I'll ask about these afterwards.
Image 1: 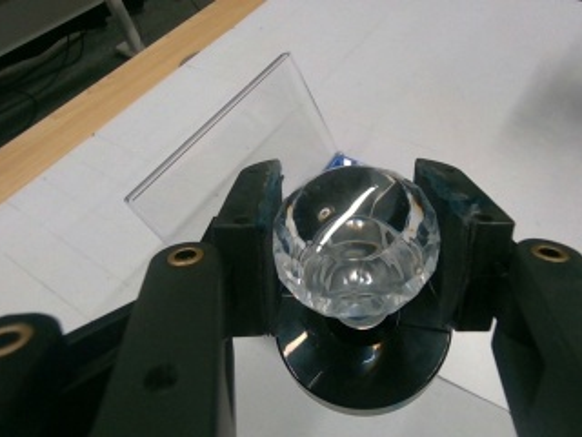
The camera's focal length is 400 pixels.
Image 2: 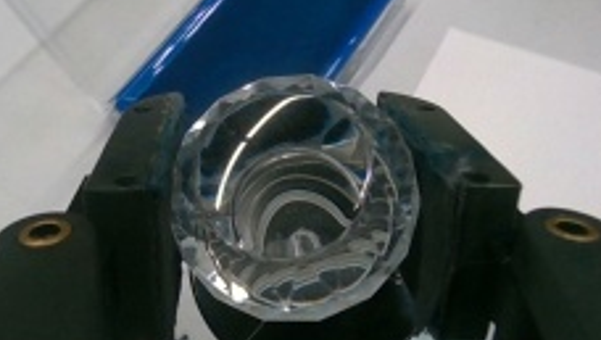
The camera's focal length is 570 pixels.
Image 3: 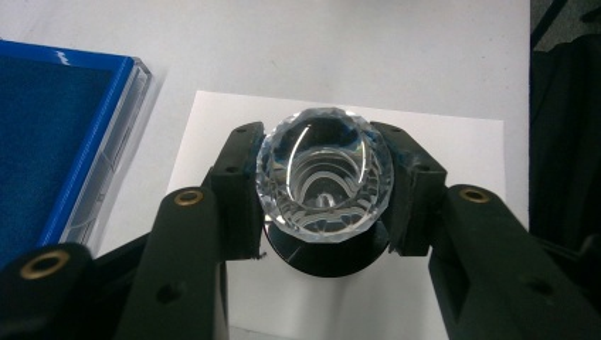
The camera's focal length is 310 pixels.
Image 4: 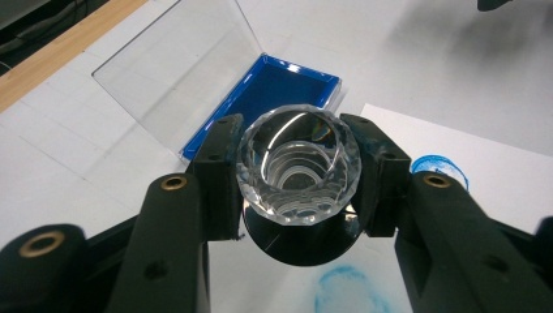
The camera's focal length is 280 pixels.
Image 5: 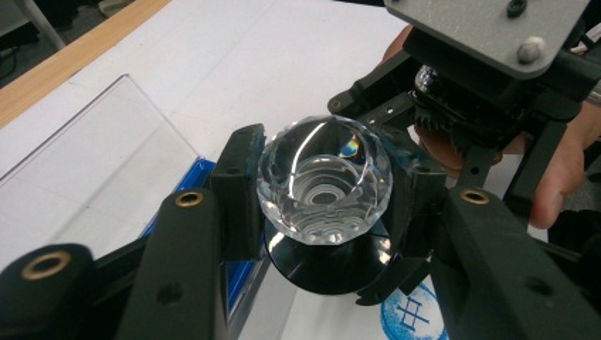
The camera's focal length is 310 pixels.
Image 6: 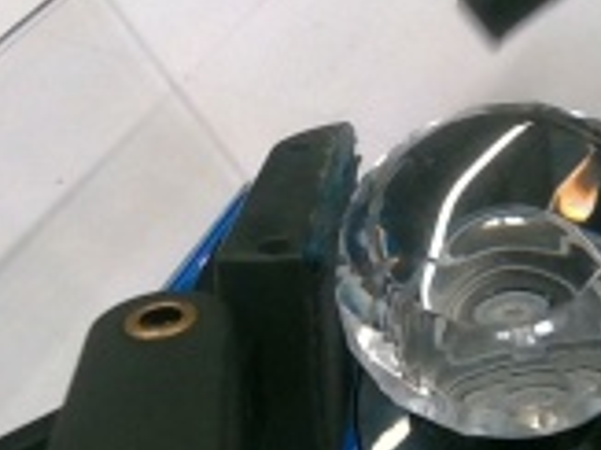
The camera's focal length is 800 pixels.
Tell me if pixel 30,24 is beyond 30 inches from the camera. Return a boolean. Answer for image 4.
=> true
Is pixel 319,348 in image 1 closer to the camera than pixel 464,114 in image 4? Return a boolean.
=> true
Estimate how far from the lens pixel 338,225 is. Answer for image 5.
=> 3.5 inches
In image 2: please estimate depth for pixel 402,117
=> 4.2 inches
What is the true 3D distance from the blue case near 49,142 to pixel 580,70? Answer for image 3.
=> 12.8 inches
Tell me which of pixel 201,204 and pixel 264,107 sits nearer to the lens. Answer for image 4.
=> pixel 201,204
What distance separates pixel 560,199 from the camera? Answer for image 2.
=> 9.5 inches
